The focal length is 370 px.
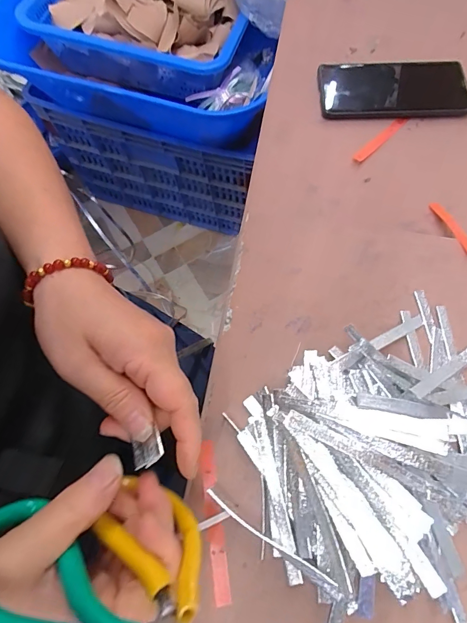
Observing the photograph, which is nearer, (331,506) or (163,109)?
(331,506)

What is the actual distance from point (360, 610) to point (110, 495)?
177 millimetres

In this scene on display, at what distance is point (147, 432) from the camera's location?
21.7cm

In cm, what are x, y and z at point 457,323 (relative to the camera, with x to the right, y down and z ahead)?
(18.3, 1.0, 28.6)

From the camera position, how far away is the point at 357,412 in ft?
0.727

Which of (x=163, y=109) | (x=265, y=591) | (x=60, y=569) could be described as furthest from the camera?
(x=163, y=109)

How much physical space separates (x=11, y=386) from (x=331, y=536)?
22.5 centimetres

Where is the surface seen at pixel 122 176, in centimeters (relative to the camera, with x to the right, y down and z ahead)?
(-29.5, -36.7, 105.2)

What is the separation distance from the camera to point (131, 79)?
0.826m

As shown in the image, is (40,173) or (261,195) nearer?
(40,173)

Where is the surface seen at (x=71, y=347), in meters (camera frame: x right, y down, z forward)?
(-0.088, 0.020, 0.218)

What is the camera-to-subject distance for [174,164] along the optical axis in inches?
36.40

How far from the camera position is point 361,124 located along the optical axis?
1.284 ft

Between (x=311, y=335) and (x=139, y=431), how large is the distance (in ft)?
0.482

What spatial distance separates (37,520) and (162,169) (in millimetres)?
914

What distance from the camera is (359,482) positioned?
212 millimetres

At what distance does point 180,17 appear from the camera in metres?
0.775

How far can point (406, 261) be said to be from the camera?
310mm

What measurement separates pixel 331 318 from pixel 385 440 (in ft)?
0.364

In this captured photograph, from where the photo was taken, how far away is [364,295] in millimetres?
304

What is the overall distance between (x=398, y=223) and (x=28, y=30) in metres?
0.852

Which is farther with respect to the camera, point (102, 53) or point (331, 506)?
point (102, 53)

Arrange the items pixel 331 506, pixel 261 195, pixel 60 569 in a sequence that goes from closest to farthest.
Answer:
pixel 60 569 < pixel 331 506 < pixel 261 195
